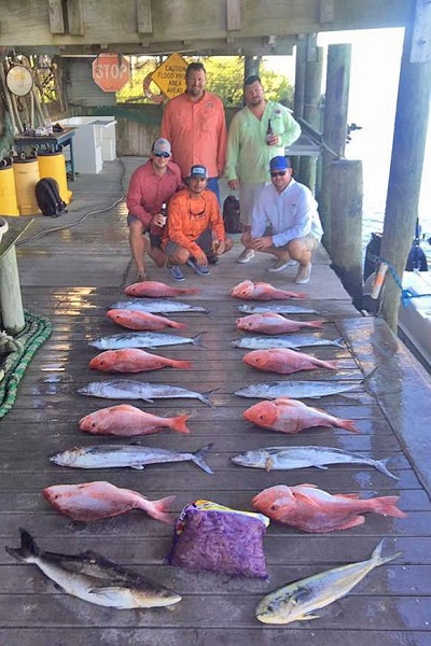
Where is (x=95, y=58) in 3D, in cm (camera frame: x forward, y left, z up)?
(1294, 241, 531)

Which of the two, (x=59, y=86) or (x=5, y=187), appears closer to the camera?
(x=5, y=187)

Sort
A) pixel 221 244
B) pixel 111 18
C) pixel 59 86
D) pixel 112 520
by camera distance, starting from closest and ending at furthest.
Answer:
pixel 112 520 < pixel 111 18 < pixel 221 244 < pixel 59 86

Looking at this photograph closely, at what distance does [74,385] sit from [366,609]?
2.33m

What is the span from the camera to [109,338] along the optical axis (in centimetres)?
452

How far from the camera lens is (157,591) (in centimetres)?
240

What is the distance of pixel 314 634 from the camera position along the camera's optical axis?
2277 mm

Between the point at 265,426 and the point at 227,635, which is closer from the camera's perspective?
the point at 227,635

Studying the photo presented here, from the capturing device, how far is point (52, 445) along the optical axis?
3.43m

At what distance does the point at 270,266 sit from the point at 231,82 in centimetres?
1356

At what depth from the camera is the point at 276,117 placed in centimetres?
613

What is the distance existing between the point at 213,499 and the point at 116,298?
9.49ft

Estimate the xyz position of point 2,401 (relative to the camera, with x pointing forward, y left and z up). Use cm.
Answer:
(384, 127, -47)

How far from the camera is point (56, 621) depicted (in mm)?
2330

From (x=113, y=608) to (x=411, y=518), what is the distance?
52.6 inches

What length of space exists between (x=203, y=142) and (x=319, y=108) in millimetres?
4920

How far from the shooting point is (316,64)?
9961 mm

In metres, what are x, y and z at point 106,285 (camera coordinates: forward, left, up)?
(5.96, 1.01, 0.34)

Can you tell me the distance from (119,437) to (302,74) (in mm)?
9680

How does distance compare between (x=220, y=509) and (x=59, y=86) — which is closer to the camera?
(x=220, y=509)

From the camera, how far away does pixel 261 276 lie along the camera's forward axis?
6102mm

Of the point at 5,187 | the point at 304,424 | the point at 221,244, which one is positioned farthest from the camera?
the point at 5,187

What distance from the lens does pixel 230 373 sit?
14.0ft
